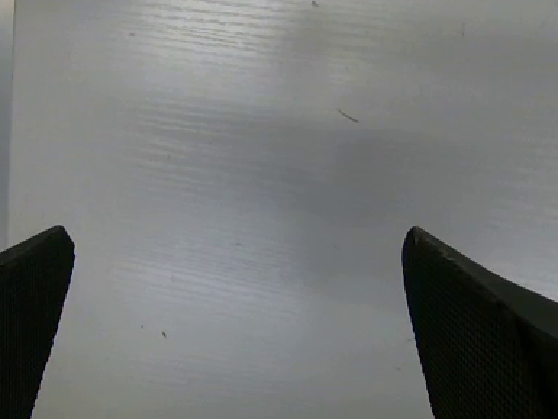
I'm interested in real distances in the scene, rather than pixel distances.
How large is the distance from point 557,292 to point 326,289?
4.76 inches

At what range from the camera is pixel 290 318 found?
318mm

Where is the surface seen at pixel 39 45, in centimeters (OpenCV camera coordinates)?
(-12.3, -8.4, 28.2)

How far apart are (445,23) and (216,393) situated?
0.235 meters

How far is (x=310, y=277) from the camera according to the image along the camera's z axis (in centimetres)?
31.1

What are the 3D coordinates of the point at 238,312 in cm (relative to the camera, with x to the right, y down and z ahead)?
(-2.3, 5.6, 31.8)

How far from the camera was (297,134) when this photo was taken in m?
0.289

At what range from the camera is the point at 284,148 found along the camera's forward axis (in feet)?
0.957

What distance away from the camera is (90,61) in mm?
283

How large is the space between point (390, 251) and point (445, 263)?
19.0 cm

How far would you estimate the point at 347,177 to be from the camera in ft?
0.967

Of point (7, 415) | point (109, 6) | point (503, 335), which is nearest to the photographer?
point (503, 335)

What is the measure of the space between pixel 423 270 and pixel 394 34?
177 millimetres

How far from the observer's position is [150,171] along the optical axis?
0.298 m

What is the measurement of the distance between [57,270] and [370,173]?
18.9 cm

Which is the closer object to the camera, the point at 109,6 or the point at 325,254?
the point at 109,6

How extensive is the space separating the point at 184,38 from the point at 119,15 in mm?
35

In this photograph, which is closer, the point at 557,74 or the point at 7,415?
the point at 7,415

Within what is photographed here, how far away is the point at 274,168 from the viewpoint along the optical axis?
29.5cm

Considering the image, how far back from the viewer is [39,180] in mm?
301

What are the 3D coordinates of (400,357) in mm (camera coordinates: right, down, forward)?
(67, 81, 321)

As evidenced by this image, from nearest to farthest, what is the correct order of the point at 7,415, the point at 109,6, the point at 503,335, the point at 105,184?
the point at 503,335
the point at 7,415
the point at 109,6
the point at 105,184

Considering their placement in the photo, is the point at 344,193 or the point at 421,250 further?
the point at 344,193
